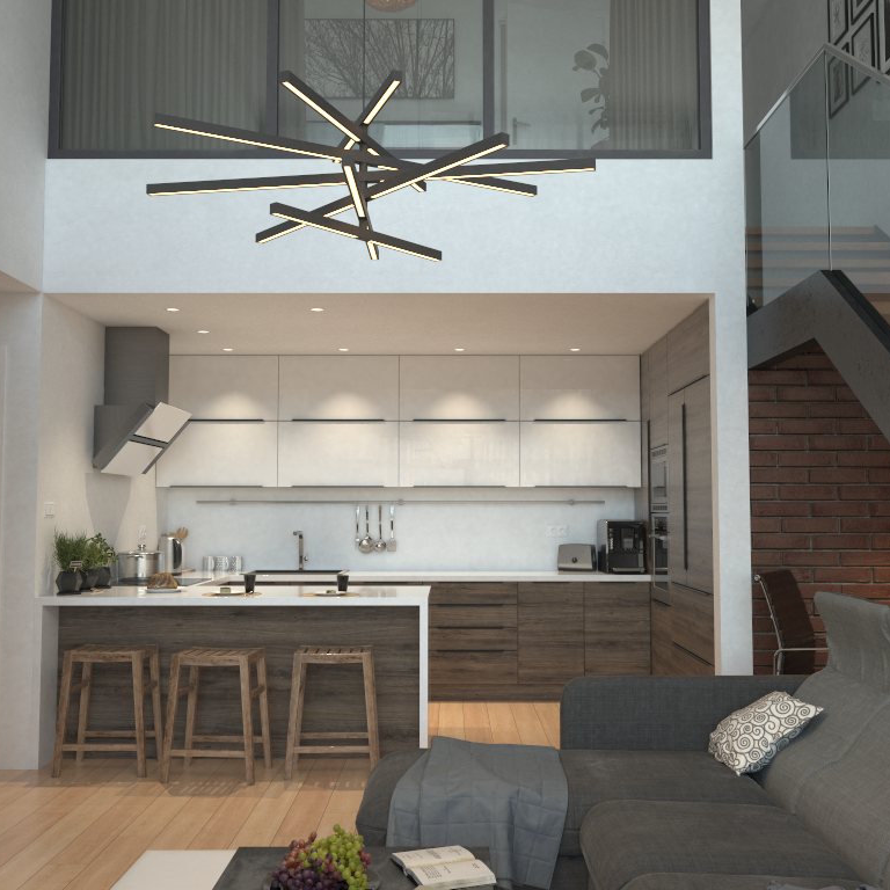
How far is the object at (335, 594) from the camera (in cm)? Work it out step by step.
Edge pixels: (303, 593), (359, 594)
Actual size ≈ 29.4 cm
Size in the image = √((359 − 303)² + (594 − 593)²) = 56 px
Focal length ≈ 1030 px
Distance from the camera = focal length × actual size / size in the image = 1030 × 29.4 / 56 = 540.8 cm
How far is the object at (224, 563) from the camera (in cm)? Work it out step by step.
Edge pixels: (202, 564), (241, 564)
Actual size ≈ 29.1 cm
Size in the image = 241 − 202 = 39 px
Distance from the camera = focal length × actual size / size in the image = 1030 × 29.1 / 39 = 768.5 cm
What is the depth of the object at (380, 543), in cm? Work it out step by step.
Edge pixels: (379, 504), (379, 552)
Actual size ≈ 35.2 cm
Size in the image = 552 − 504 = 48 px
Distance from the camera = focal length × actual size / size in the image = 1030 × 35.2 / 48 = 755.3 cm
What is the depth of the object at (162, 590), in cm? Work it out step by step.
Edge pixels: (137, 591), (186, 590)
Actual size ≈ 26.5 cm
Size in the image = √((186 − 137)² + (591 − 590)²) = 49 px
Distance from the camera = focal length × actual size / size in the image = 1030 × 26.5 / 49 = 557.0 cm
